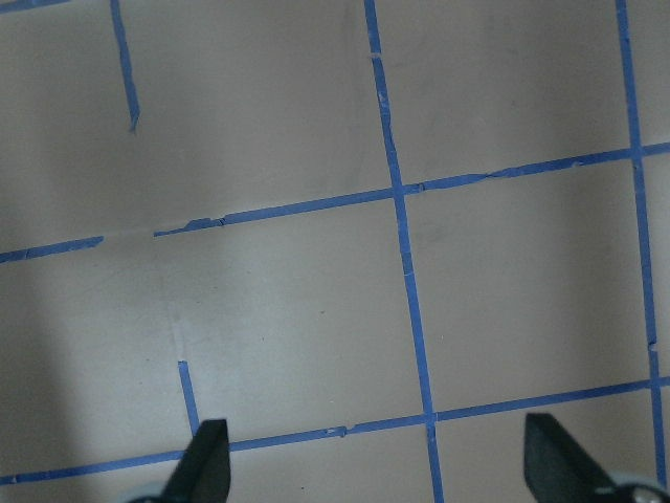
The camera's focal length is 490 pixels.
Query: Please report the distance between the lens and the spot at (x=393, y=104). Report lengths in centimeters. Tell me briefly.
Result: Approximately 47.8 centimetres.
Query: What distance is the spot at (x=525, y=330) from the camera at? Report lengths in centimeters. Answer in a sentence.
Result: It's about 50.4 centimetres away.
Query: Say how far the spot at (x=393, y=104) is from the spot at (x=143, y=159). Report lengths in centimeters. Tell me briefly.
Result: Approximately 25.4 centimetres.
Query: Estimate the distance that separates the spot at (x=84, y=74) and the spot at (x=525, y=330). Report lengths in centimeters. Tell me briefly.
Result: About 51.2 centimetres, straight-line.
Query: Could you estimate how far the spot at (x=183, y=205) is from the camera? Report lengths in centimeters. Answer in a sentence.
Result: It's about 49.2 centimetres away.
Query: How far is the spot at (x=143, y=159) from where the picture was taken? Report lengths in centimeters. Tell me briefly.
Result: 48.7 centimetres, roughly.
